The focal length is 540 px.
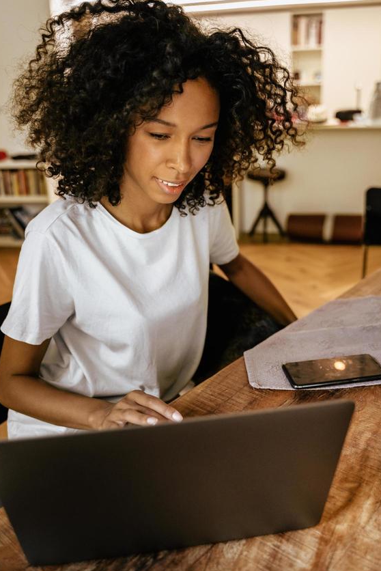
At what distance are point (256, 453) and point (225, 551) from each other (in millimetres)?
156

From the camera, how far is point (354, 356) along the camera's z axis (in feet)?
3.30

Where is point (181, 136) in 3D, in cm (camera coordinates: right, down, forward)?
(-2, -28, 101)

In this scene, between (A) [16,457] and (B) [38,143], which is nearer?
(A) [16,457]

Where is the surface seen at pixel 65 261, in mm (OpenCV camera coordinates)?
(-240, -47, 1048)

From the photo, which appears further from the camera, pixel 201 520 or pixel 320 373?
pixel 320 373

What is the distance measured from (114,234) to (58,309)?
0.65 ft

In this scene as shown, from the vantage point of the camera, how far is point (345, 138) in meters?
4.85

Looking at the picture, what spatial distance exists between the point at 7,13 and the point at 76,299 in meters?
4.10

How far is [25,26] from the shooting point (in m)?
4.30

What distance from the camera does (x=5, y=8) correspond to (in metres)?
4.31

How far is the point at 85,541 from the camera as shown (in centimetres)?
59

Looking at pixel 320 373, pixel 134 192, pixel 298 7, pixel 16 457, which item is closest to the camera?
pixel 16 457

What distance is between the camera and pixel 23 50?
4386mm

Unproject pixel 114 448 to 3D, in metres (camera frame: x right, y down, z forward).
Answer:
(-0.07, 0.15, 0.51)

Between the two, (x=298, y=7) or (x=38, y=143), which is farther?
(x=298, y=7)

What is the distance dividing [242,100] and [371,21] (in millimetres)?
5807

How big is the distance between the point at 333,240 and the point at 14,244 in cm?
290

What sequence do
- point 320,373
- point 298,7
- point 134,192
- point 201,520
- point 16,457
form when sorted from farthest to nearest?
1. point 298,7
2. point 134,192
3. point 320,373
4. point 201,520
5. point 16,457

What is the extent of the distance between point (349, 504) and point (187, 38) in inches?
33.8

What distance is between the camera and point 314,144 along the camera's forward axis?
4.90 metres

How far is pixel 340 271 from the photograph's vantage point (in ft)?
13.5

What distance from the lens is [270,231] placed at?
520cm
